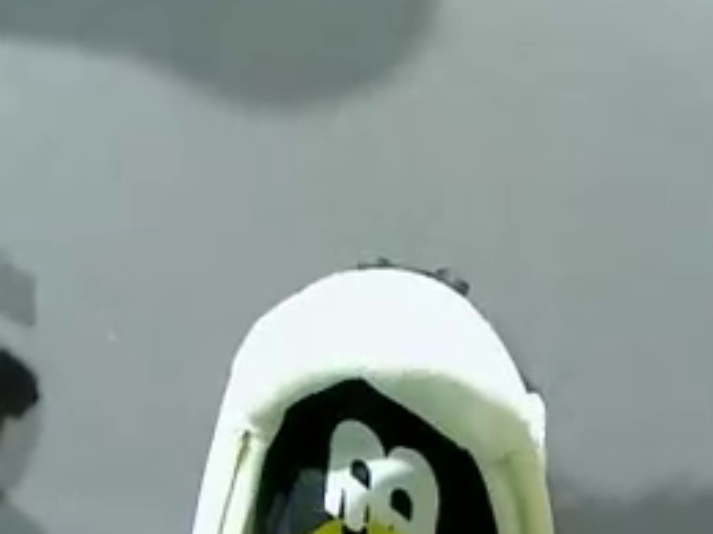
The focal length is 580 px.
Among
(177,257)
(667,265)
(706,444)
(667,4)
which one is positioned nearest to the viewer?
(706,444)

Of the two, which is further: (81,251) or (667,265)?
(81,251)

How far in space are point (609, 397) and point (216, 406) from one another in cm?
14.3

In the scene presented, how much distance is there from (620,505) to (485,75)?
0.182m

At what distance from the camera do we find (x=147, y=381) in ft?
0.695

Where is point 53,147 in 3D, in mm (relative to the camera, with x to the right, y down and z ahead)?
(-149, -61, 256)

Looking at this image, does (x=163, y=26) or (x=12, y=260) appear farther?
(x=163, y=26)

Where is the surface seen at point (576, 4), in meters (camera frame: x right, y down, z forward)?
(0.106, -0.131, 0.252)

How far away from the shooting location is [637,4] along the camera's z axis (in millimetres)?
250

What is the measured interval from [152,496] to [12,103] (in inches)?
8.76

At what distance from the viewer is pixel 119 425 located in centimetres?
20.7

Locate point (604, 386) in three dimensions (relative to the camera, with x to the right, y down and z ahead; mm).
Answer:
(88, 42, 192)

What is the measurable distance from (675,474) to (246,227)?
189 millimetres

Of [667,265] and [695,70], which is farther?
[695,70]

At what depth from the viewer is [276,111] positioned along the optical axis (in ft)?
0.805

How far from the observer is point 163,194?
238 millimetres

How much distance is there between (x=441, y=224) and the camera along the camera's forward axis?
21.9 centimetres

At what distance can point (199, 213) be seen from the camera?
233 mm

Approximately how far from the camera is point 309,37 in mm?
258

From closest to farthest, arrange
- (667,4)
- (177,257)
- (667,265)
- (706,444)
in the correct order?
1. (706,444)
2. (667,265)
3. (177,257)
4. (667,4)

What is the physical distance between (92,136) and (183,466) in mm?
160

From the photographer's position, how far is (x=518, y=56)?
0.797 feet

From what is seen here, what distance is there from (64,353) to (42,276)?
0.039 m
